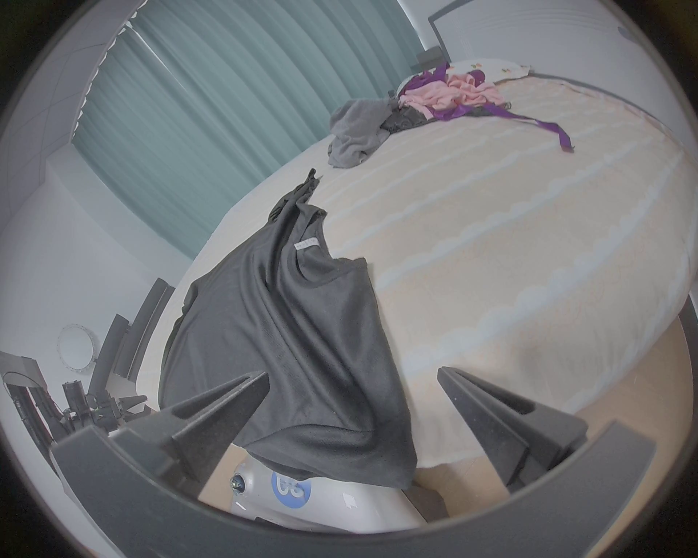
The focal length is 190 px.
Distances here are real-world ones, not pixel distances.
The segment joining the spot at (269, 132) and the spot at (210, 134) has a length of 54 centimetres.
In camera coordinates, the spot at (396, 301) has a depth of 15 centimetres.
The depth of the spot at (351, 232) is 24 centimetres.
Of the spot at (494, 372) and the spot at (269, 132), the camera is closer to the spot at (494, 372).
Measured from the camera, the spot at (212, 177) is 140 centimetres away.
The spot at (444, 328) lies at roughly 12 centimetres from the camera.
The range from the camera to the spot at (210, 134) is 111 centimetres.
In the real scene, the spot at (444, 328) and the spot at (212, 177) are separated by 212 centimetres, point to point.
